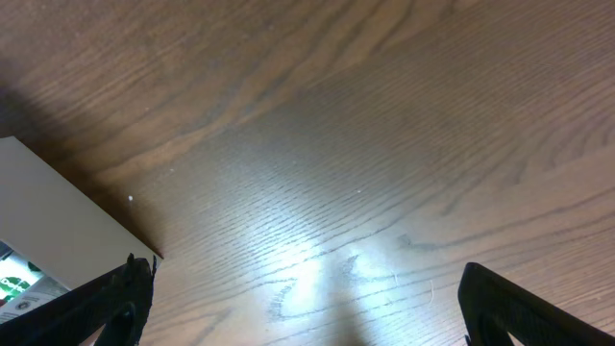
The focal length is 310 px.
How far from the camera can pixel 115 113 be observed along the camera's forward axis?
0.956ft

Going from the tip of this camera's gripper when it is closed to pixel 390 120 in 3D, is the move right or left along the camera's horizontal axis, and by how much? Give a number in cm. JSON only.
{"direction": "right", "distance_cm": 8.1}

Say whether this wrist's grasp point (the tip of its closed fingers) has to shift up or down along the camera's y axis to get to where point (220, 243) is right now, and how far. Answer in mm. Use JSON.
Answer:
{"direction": "down", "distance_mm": 42}

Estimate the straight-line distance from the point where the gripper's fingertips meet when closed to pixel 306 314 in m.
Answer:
0.298

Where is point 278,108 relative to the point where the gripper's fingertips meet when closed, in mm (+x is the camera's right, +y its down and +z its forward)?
(-24, -94, 195)

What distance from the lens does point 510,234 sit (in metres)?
0.330

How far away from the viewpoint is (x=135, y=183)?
31.3cm

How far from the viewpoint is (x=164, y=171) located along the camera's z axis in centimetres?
30.9

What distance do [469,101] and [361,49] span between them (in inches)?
4.40

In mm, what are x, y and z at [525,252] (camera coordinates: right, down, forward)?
(240, 88, 337)

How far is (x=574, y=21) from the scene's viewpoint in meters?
0.267

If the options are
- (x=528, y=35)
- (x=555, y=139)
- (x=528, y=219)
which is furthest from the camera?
(x=528, y=219)

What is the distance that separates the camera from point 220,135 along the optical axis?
0.298 m

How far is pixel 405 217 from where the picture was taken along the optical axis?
1.063 ft

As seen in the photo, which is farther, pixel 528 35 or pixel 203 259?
pixel 203 259

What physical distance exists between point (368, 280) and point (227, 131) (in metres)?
0.221

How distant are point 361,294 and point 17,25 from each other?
0.420m

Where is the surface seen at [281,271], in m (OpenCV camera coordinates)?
(-0.026, 0.110, 0.344)

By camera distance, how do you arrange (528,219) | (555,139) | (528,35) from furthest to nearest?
(528,219)
(555,139)
(528,35)

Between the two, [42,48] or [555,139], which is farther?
[555,139]

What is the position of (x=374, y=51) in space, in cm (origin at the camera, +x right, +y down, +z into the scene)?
(6.2, -10.6, 27.5)

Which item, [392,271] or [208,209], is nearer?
[208,209]

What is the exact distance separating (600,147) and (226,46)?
36.8 centimetres

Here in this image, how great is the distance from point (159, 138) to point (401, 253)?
0.275m

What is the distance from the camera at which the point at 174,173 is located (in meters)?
0.309

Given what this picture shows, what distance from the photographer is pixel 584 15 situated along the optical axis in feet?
0.872

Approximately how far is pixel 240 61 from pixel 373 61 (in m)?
0.118
